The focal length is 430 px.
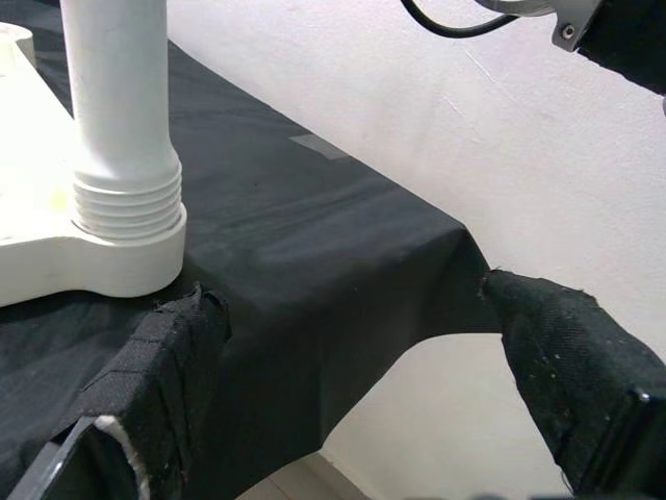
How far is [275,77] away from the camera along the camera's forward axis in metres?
0.607

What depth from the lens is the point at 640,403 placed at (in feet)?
0.197

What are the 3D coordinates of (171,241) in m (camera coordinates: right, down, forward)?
(-0.082, -0.005, 0.212)

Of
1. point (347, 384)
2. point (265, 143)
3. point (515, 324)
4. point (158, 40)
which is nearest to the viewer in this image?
point (515, 324)

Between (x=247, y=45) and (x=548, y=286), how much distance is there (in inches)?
25.26

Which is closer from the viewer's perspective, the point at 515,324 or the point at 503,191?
the point at 515,324

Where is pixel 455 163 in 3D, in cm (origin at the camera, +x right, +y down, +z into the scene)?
(13.7, -10.0, 48.1)

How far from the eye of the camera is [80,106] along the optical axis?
0.176m

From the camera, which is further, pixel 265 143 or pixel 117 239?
pixel 265 143

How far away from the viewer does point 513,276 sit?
0.333 ft

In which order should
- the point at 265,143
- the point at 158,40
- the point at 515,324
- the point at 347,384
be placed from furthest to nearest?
the point at 265,143
the point at 347,384
the point at 158,40
the point at 515,324

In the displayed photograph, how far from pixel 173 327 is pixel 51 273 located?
6.36 inches

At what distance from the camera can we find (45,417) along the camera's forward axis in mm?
163

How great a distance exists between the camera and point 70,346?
0.619 feet

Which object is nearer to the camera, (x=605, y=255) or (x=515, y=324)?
(x=515, y=324)

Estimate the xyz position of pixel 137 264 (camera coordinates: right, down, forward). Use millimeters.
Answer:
(-97, 6, 206)

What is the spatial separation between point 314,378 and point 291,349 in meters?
0.034

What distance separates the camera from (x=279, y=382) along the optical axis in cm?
23.6

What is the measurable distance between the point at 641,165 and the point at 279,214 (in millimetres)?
330

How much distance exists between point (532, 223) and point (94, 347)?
1.384 feet

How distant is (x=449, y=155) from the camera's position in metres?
0.484

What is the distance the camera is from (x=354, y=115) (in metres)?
0.545

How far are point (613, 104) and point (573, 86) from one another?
3.8 centimetres
